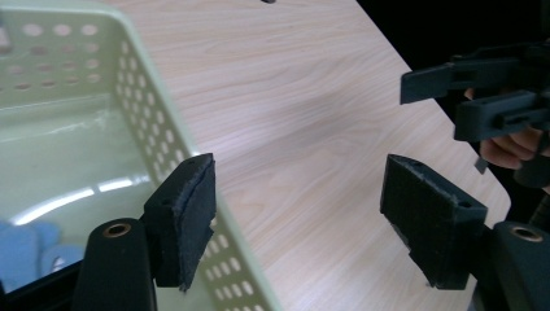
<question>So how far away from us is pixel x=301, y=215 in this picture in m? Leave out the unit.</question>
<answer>0.287</answer>
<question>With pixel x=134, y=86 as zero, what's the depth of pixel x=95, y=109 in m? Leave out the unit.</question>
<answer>0.031</answer>
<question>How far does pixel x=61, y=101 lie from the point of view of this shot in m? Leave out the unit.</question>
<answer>0.225</answer>
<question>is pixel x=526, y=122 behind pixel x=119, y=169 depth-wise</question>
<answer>Nope.</answer>
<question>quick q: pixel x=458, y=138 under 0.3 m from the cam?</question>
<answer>Yep.</answer>
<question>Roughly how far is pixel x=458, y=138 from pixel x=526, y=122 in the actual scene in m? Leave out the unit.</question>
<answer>0.035</answer>
